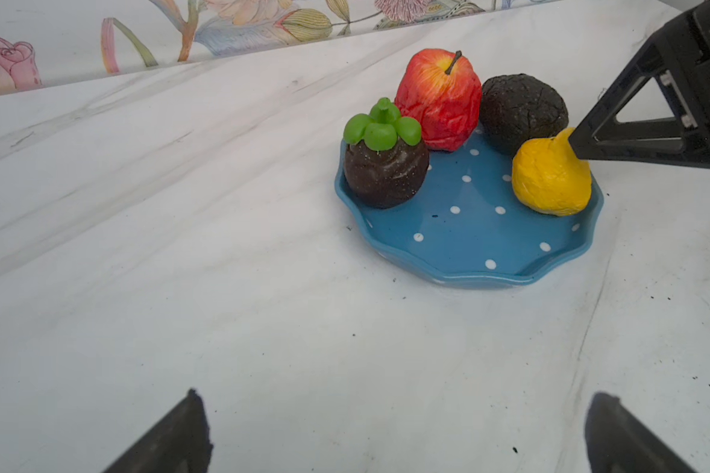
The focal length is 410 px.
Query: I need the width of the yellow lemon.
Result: roughly 0.049 metres
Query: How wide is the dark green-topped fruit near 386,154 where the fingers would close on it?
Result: roughly 0.057 metres
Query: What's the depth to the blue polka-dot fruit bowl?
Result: roughly 0.279 metres
